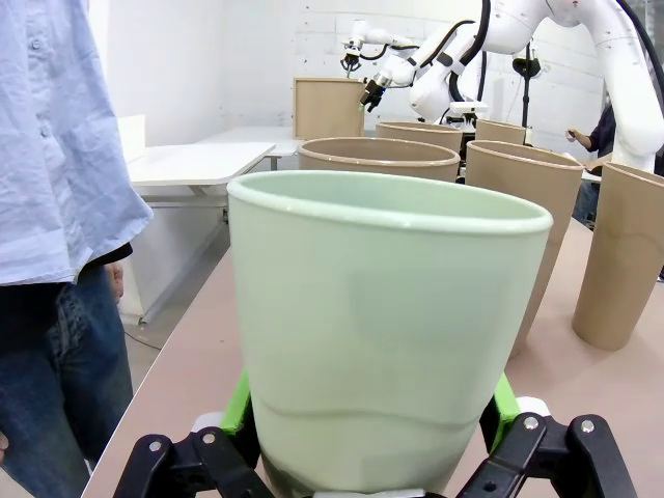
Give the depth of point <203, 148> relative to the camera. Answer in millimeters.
1300
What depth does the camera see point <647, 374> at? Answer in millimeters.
242
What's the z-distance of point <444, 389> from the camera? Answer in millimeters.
73
